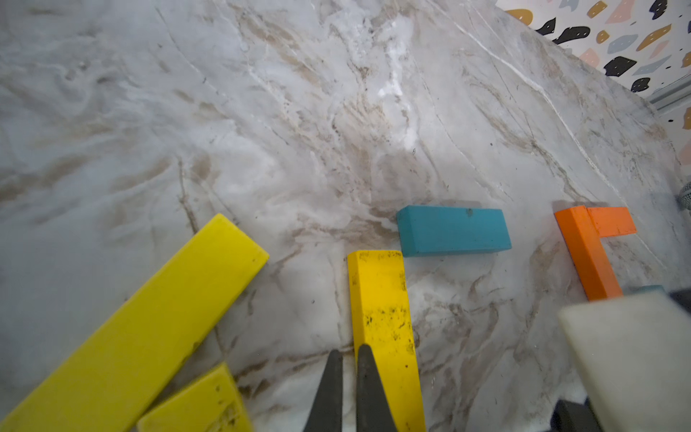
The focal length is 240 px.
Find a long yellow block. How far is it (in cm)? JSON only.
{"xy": [150, 321], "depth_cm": 9.1}
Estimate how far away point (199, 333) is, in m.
0.096
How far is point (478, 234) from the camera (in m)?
0.169
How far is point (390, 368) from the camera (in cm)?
12.0
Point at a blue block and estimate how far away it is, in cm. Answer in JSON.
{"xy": [452, 229], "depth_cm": 16.1}
